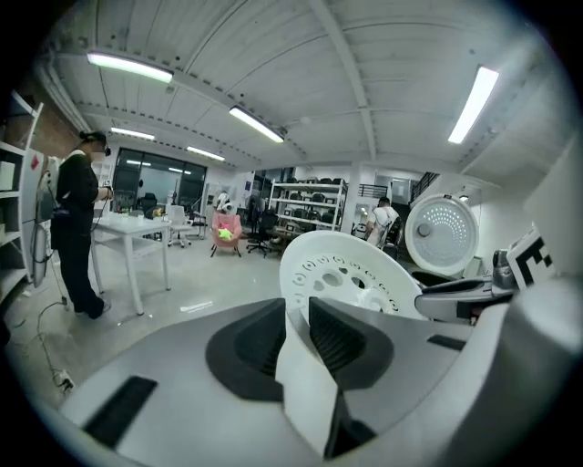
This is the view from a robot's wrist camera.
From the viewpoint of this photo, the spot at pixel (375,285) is 16.1 cm away.
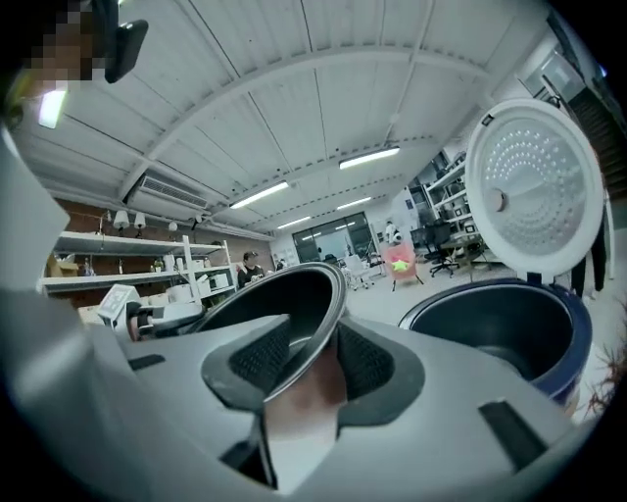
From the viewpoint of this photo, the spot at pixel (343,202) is 481.7 cm away.
